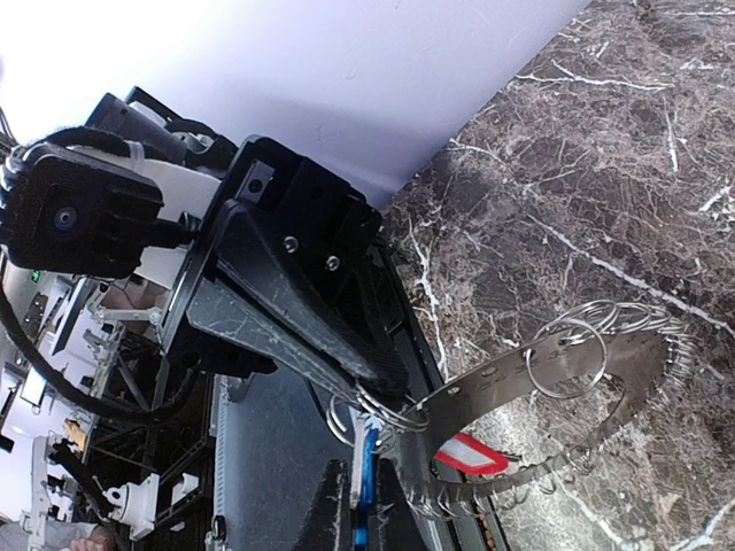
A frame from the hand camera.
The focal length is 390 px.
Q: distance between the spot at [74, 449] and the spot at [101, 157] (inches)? ~138.6in.
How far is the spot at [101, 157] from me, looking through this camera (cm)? ~10.6cm.
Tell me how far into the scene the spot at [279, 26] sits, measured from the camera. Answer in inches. ~20.2in.
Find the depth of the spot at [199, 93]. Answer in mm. ~547mm.
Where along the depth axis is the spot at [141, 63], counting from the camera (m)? ~0.495m.
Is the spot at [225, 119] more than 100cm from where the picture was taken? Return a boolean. False
